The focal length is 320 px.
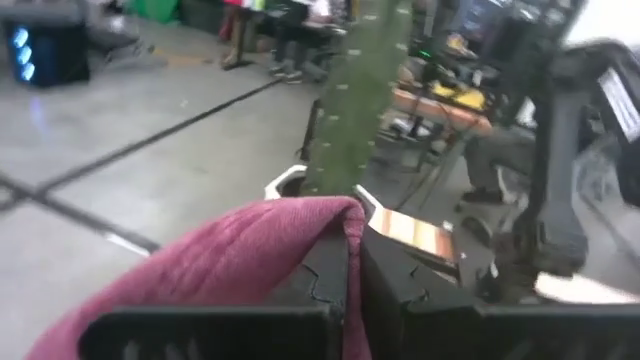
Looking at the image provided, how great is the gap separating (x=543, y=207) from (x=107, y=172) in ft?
6.964

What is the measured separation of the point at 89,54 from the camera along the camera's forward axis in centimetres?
297.3

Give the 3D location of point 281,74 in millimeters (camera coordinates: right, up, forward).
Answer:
(-549, 1468, 4375)

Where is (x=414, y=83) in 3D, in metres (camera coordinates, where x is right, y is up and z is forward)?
(0.490, 0.528, 1.713)

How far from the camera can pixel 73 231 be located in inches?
57.55

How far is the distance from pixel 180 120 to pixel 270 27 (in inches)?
86.36

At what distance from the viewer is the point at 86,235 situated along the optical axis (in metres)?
1.464

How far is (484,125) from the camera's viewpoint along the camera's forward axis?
1.517 m

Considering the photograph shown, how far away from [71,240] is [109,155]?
2.482 ft

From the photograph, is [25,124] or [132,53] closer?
[25,124]

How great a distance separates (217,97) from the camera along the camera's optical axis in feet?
10.560

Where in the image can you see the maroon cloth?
[200, 270]

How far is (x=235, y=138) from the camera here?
260.8cm

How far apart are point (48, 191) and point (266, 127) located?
1.660m

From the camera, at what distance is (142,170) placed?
6.444 ft

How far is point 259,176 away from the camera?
7.302 ft

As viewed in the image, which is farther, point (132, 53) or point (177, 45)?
point (177, 45)

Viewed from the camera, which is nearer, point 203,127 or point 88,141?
point 88,141
